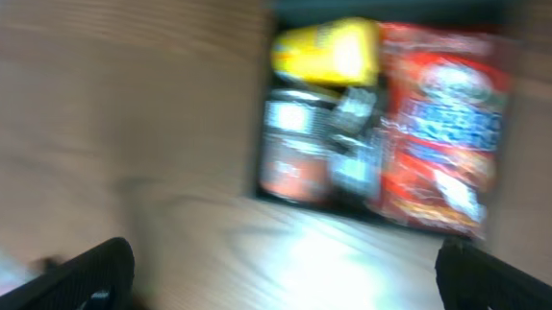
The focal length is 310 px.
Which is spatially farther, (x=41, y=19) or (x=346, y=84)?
(x=41, y=19)

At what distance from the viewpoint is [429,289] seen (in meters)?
0.302

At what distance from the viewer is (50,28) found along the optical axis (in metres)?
0.564

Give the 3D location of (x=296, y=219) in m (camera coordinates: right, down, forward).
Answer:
(0.024, 0.074, 0.360)

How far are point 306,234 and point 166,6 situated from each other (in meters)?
0.370

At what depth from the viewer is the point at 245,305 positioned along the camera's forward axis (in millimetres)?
390

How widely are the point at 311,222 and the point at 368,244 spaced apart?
0.066 meters

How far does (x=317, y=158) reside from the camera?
28.4cm

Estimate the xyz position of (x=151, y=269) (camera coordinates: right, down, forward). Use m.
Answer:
(-0.180, 0.165, 0.457)

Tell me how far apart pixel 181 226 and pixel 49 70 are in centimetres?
39.7

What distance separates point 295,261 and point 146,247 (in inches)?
9.20

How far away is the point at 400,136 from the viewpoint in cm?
22.9

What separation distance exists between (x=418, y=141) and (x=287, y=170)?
0.384 feet

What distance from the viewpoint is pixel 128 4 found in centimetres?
47.8

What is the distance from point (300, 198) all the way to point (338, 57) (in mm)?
129

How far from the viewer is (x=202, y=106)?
41.7cm

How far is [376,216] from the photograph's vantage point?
0.256 metres

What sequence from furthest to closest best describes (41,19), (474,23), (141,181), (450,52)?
(41,19)
(141,181)
(474,23)
(450,52)

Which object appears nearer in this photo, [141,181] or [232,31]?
[232,31]

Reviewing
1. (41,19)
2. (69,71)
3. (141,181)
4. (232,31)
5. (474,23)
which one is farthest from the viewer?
(41,19)

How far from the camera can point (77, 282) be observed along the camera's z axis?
0.072 metres

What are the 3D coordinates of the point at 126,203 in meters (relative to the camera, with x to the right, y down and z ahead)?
(-0.226, 0.074, 0.478)

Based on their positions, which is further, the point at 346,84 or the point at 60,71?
the point at 60,71
